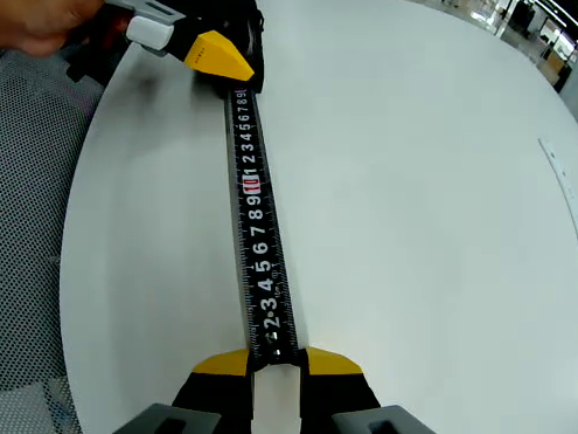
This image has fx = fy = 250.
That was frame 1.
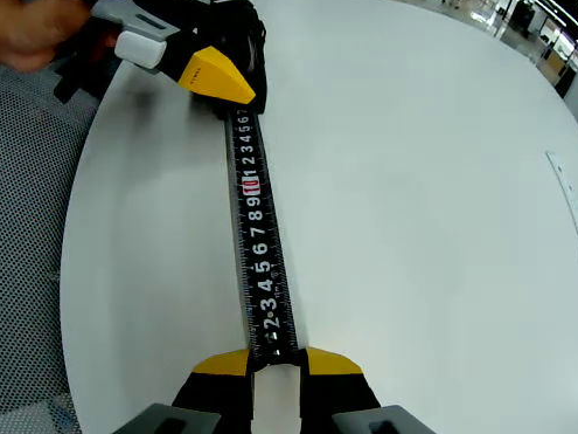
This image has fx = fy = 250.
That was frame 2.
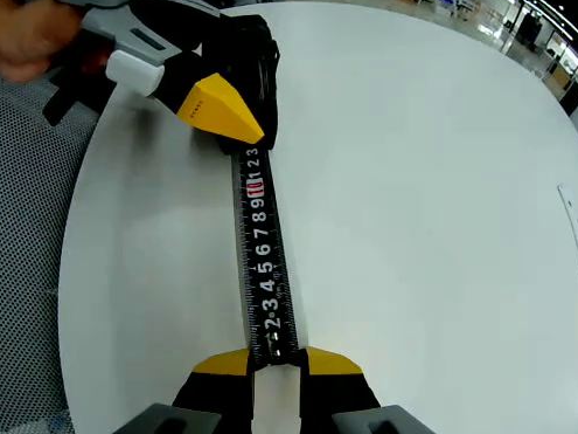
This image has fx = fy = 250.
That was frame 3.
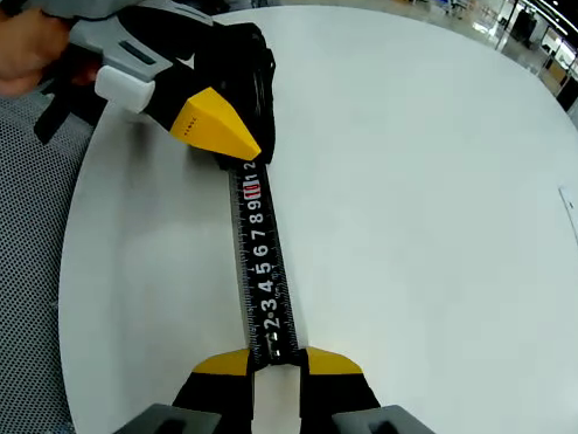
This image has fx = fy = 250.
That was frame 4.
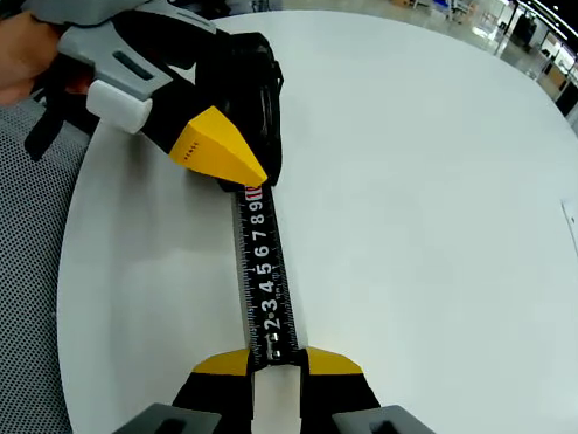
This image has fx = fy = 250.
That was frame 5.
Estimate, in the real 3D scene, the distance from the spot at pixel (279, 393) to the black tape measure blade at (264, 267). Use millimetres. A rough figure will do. 74
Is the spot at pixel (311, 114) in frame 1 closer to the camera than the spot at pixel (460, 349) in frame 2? no
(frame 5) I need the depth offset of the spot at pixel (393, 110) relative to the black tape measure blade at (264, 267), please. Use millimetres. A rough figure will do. 76
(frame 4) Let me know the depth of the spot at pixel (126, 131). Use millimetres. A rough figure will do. 189
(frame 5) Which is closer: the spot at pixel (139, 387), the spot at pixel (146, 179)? spot at pixel (139, 387)
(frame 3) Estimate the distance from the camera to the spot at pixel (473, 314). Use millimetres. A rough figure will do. 126
